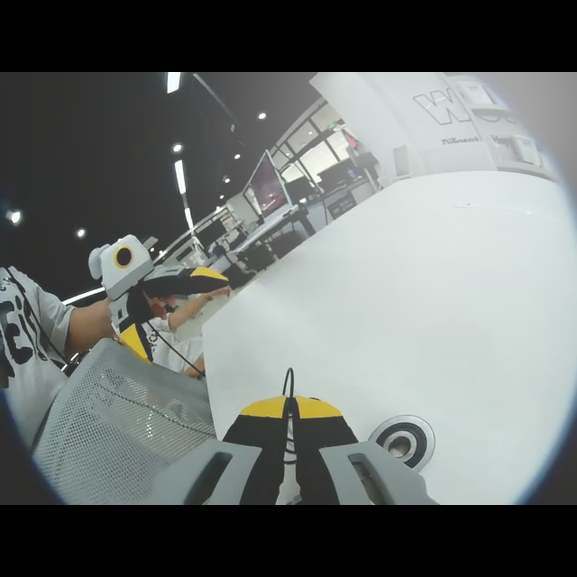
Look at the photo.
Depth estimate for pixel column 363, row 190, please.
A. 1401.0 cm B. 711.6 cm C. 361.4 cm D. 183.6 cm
D
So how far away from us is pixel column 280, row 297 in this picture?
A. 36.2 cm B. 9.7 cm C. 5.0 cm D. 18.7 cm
A
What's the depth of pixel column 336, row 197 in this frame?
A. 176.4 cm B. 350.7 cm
A
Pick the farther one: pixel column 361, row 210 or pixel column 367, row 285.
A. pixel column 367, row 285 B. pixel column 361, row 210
B
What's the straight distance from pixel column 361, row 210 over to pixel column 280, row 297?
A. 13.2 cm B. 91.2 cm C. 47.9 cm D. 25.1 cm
C
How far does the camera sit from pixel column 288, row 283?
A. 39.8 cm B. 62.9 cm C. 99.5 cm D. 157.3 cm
A
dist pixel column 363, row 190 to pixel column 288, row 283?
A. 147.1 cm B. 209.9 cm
B
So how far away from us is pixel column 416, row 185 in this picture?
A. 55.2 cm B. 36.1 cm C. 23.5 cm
A
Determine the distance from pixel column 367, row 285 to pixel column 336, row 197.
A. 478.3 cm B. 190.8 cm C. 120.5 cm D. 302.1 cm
B
